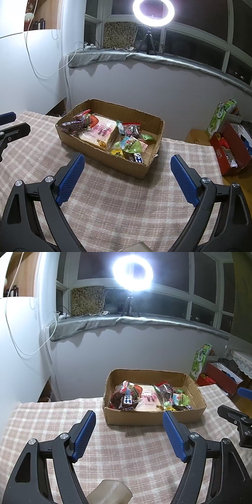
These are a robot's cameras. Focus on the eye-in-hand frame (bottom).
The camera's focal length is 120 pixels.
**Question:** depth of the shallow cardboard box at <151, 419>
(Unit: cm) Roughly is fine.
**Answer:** about 25 centimetres

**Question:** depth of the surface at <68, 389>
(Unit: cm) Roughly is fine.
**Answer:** about 78 centimetres

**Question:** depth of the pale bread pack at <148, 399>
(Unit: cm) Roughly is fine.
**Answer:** about 31 centimetres

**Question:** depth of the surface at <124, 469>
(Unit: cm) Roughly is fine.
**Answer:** about 18 centimetres

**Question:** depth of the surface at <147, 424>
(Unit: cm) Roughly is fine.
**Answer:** about 27 centimetres

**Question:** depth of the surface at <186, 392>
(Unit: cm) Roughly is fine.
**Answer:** about 36 centimetres

